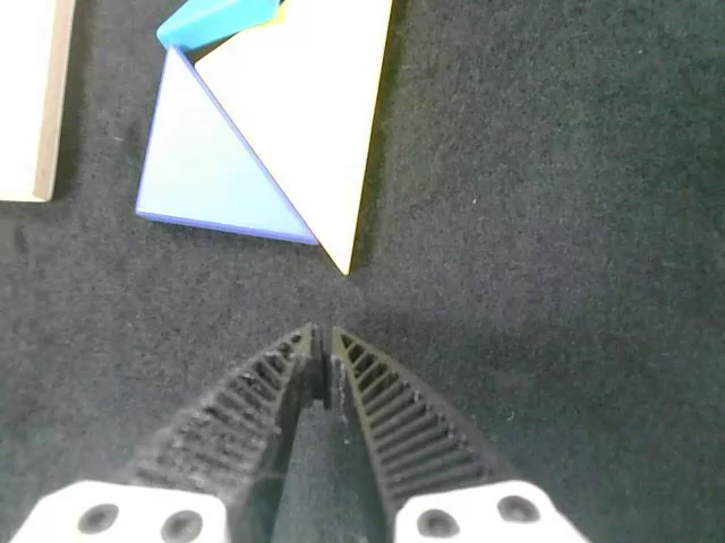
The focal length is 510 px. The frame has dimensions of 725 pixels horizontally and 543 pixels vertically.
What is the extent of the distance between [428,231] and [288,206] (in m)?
0.037

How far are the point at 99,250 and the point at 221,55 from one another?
2.41 inches

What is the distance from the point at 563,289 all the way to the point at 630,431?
3.7cm

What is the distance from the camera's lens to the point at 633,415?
0.125 metres

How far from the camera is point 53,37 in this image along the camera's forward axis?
13.9cm

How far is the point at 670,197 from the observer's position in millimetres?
130

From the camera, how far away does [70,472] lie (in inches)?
5.27

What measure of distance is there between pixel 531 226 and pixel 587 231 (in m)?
0.014

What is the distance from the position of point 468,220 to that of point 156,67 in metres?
0.094

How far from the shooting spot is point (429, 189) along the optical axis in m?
0.134

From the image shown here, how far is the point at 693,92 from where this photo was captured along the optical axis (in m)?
0.133

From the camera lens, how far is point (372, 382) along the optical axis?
0.338ft

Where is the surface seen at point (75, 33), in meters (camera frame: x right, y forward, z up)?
(-0.078, 0.143, 0.064)

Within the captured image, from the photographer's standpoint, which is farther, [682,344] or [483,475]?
[682,344]

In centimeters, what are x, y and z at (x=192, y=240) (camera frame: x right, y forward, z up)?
(-4.3, 13.7, 0.6)

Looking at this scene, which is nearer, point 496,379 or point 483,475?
point 483,475

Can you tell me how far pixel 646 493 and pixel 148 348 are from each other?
0.421 feet

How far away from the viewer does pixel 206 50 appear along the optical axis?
138 millimetres

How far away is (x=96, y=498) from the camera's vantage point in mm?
73

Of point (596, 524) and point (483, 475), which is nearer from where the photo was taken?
point (483, 475)

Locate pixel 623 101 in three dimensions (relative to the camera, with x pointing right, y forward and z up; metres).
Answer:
(0.069, 0.133, 0.042)
